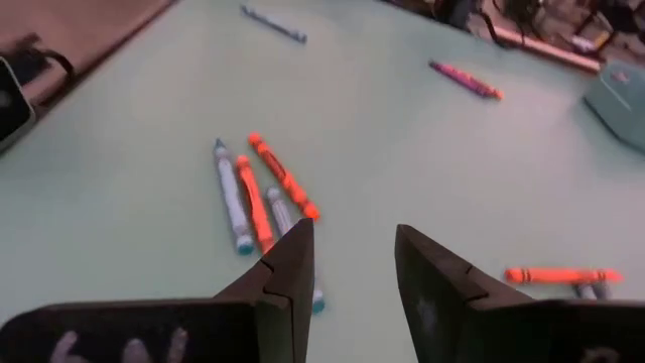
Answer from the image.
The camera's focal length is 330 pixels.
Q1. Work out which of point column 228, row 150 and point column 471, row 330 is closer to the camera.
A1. Point column 471, row 330.

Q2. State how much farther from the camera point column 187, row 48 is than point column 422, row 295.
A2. 21.5 cm.

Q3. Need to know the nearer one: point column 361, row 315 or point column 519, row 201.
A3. Point column 361, row 315.

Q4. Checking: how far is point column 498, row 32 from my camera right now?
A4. 55.4 cm.

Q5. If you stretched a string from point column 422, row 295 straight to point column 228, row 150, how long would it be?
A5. 18.3 cm.

